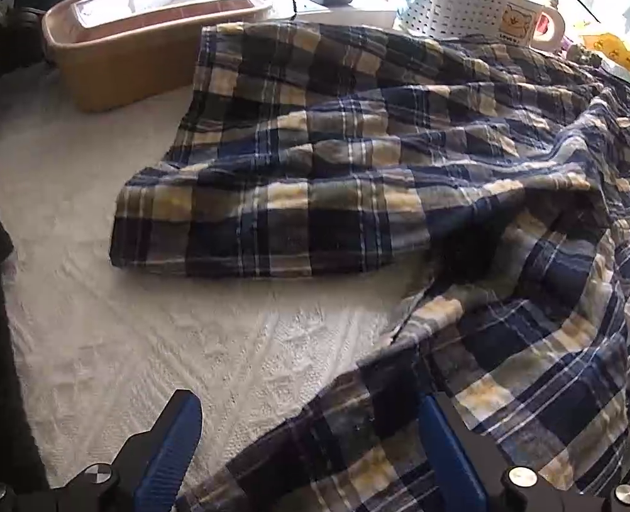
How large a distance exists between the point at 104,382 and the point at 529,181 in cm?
19.5

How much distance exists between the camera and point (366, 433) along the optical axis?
11.0 cm

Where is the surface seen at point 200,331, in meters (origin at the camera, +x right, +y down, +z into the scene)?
(-0.043, 0.028, 0.140)

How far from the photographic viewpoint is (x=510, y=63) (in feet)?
0.934

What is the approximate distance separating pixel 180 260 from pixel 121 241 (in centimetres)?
2.7

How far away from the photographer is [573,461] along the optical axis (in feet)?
0.305

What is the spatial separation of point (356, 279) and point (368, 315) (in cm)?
1.7

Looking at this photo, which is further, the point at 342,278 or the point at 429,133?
the point at 429,133

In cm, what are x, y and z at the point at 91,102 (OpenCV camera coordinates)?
(-14.9, -10.8, 21.7)

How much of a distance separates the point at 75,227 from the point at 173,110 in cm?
10.7

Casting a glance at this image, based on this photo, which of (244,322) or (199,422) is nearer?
(199,422)

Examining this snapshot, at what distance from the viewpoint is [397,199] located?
0.515ft

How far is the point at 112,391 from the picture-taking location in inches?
4.68

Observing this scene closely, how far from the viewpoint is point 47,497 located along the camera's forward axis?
0.058m

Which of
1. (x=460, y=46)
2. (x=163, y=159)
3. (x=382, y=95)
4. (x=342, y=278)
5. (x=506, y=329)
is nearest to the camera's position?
(x=506, y=329)

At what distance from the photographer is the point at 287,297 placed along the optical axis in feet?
0.505

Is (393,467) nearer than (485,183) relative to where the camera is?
Yes

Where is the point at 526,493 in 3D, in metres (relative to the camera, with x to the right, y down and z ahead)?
(0.043, 0.046, 0.058)

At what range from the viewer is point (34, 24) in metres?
0.192

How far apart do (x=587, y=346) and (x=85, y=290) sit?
0.667 feet

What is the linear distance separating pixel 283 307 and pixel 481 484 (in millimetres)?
102

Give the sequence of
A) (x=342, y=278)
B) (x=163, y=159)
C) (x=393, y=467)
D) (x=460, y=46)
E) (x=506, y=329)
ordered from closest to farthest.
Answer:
(x=393, y=467), (x=506, y=329), (x=342, y=278), (x=163, y=159), (x=460, y=46)

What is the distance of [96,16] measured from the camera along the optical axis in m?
0.195
